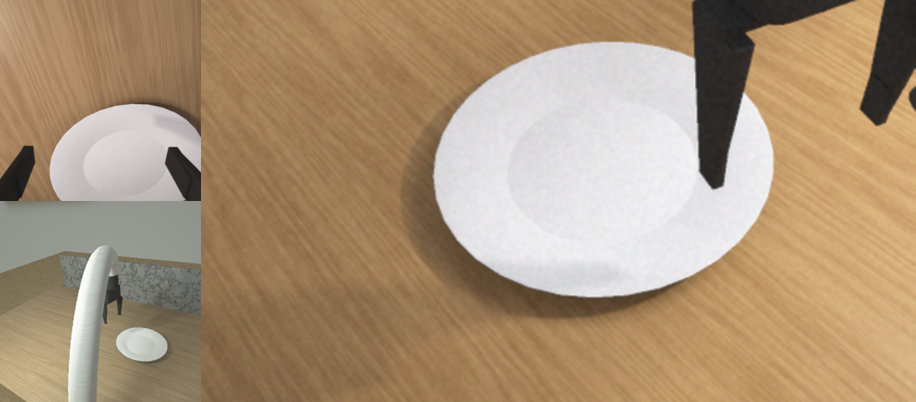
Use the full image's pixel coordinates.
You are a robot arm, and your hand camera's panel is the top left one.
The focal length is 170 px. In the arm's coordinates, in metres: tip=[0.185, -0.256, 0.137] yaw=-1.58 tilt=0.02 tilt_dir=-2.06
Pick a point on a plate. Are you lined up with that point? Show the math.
Plate: at (123, 163)
Where the gripper would land: (92, 90)
Error right in the image ~ 0.053 m
Error up in the image ~ -0.129 m
Image right, in the arm's axes = (cos(yaw), sin(yaw)) = (cos(-1.58), sin(-1.58)) = (-0.009, -1.000)
Image up, in the arm's axes = (-sin(yaw), cos(yaw)) = (1.000, -0.009)
Move = error right * image right + error up * image up = 0.053 * (-0.009, -1.000) + (-0.129) * (1.000, -0.009) = (-0.129, -0.052) m
New position = tip + move = (0.185, -0.256) + (-0.129, -0.052) = (0.056, -0.308) m
Length of the move = sqrt((-0.129)**2 + (-0.052)**2) = 0.139 m
Lined up (within 0.02 m)? 0.139 >= 0.02, so no
